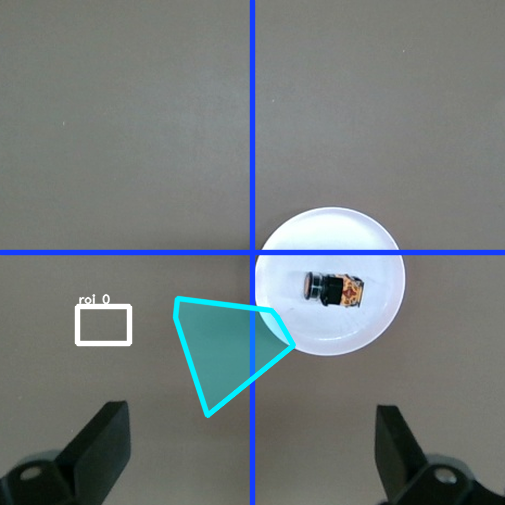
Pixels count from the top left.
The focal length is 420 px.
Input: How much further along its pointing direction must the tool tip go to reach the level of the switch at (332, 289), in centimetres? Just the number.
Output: 33.4
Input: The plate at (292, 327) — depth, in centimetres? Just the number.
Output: 53.4
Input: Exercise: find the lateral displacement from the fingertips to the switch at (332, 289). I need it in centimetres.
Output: right 7.1
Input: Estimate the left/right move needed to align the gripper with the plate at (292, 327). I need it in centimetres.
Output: right 2.5
